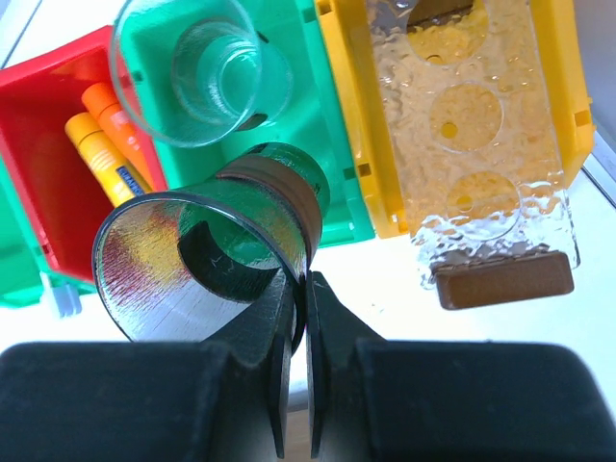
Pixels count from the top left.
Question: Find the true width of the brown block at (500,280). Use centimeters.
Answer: I'd estimate 2.0 centimeters.

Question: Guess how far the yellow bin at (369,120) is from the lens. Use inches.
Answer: Estimated at 8.3 inches.

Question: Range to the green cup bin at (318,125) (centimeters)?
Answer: Close to 29.1 centimeters.

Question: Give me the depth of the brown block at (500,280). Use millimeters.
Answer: That's 175 millimeters.

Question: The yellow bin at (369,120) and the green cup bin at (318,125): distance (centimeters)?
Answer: Around 8.6 centimeters.

